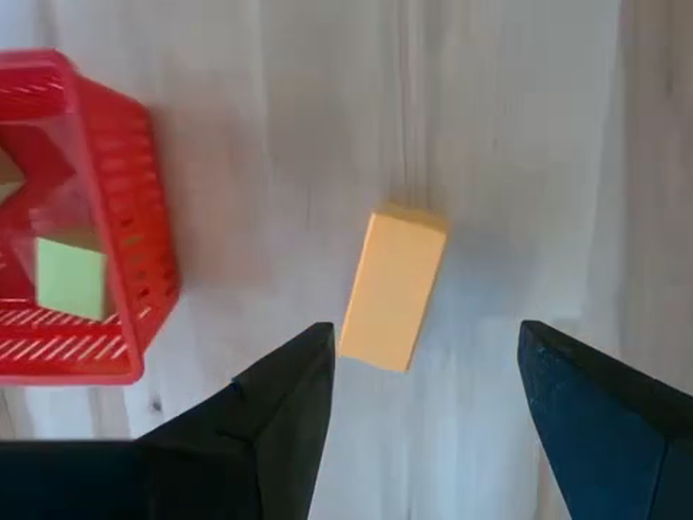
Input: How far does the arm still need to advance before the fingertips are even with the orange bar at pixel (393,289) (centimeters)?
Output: Looks like 6.8 centimeters.
